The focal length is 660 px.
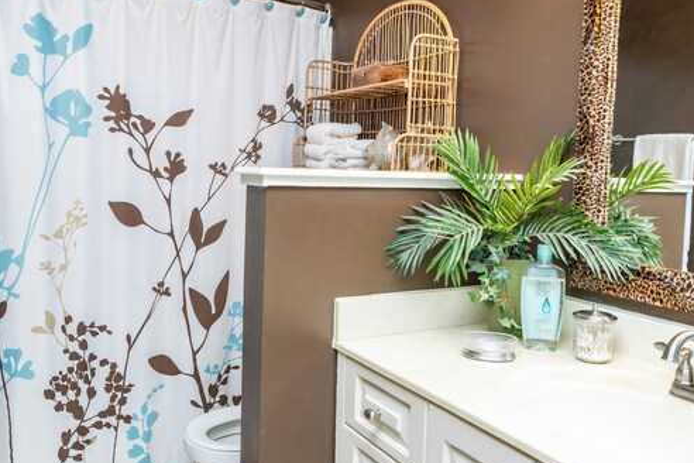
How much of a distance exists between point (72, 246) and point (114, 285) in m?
0.20

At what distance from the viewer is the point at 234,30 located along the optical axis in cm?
255

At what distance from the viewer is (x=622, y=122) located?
1547 mm

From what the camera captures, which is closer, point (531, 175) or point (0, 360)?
point (531, 175)

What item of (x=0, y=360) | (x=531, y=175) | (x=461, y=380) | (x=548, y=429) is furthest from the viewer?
(x=0, y=360)

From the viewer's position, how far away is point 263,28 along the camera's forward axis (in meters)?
2.60

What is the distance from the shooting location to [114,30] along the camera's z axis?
2362 mm

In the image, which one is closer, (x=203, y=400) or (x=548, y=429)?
(x=548, y=429)

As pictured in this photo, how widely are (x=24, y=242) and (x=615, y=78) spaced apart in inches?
76.6

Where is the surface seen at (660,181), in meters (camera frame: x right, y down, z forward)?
(0.70, -0.11, 1.46)

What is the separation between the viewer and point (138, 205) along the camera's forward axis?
7.96 ft

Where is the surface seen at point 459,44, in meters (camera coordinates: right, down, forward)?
(0.35, -0.58, 2.05)

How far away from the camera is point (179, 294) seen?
2.51 metres

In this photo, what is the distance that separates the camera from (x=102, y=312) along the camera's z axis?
2408 millimetres

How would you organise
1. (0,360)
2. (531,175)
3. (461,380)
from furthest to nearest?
1. (0,360)
2. (531,175)
3. (461,380)

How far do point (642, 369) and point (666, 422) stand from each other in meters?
0.21

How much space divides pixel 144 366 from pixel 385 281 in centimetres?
121

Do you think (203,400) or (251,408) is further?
(203,400)

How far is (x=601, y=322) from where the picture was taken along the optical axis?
4.79 ft

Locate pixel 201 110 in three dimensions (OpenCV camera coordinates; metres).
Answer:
(-0.55, -0.45, 2.49)

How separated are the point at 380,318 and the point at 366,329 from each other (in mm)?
47

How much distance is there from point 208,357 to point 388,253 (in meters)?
1.17

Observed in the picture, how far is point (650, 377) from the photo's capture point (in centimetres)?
137
